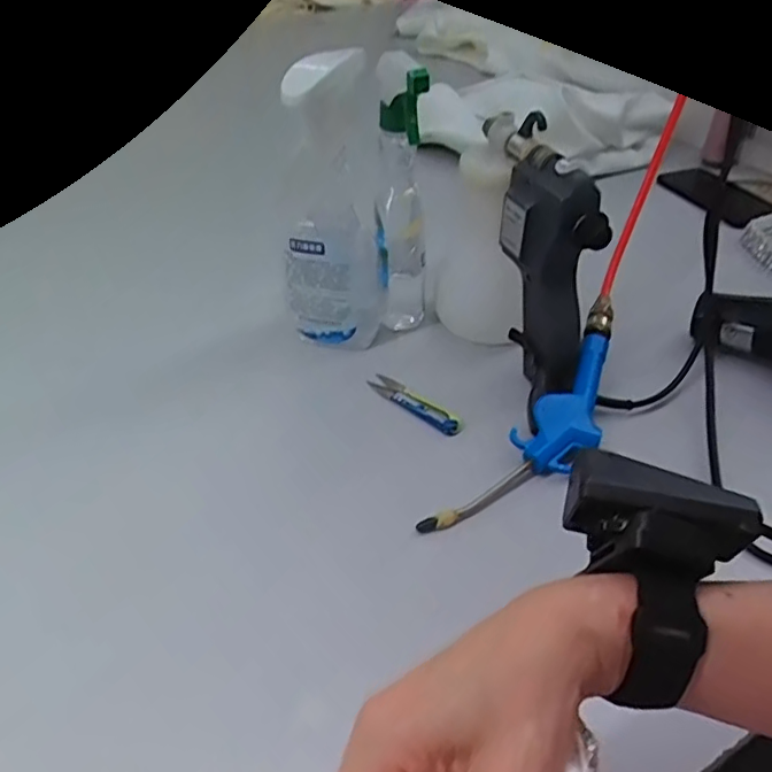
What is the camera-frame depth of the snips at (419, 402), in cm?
57.3
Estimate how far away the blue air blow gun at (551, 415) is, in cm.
52.4
